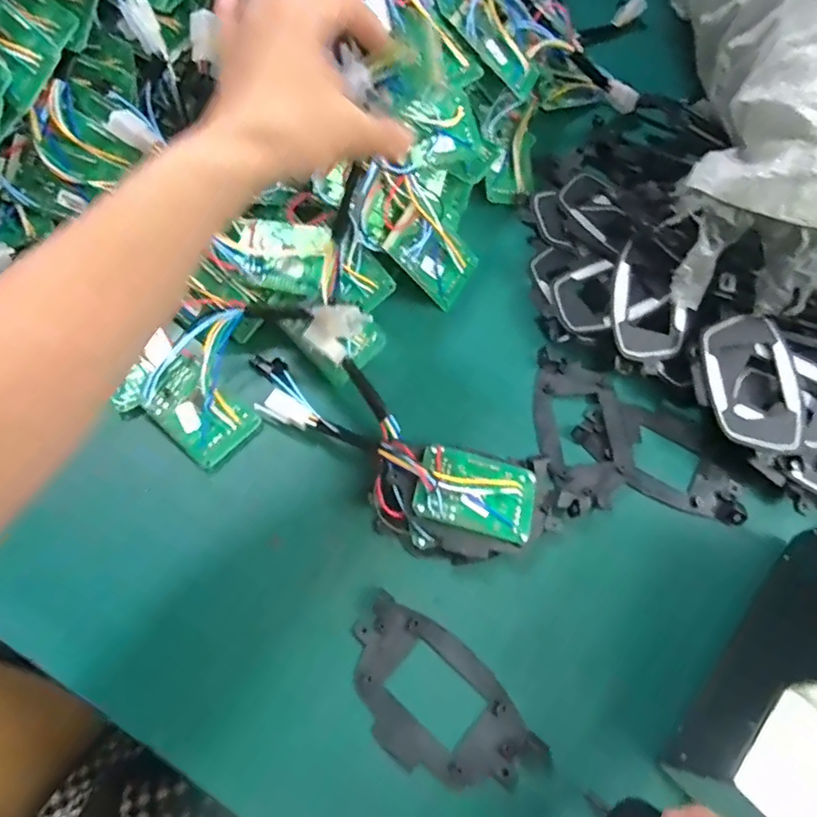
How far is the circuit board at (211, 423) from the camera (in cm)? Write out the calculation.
Edges: (162, 378), (238, 449)
Physical size ~ 7.0 cm
Apparent size = sqrt((238 - 162)**2 + (449 - 378)**2) = 104 px
Focal length ~ 570 px
Distance from the camera = focal length * physical size / apparent size = 570 * 7.0 / 104 = 38.4 cm
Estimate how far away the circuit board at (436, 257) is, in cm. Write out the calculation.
Edges: (396, 220), (463, 288)
Physical size ~ 7.1 cm
Apparent size = sqrt((463 - 396)**2 + (288 - 220)**2) = 95 px
Distance from the camera = focal length * physical size / apparent size = 570 * 7.1 / 95 = 42.6 cm
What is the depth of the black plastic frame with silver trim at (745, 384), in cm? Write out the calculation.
Edges: (740, 315), (775, 453)
Physical size ~ 10.0 cm
Apparent size = sqrt((775 - 740)**2 + (453 - 315)**2) = 142 px
Distance from the camera = focal length * physical size / apparent size = 570 * 10.0 / 142 = 40.1 cm
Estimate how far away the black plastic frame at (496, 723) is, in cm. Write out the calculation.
Edges: (375, 592), (551, 768)
Physical size ~ 14.4 cm
Apparent size = sqrt((551 - 375)**2 + (768 - 592)**2) = 249 px
Distance from the camera = focal length * physical size / apparent size = 570 * 14.4 / 249 = 33.0 cm
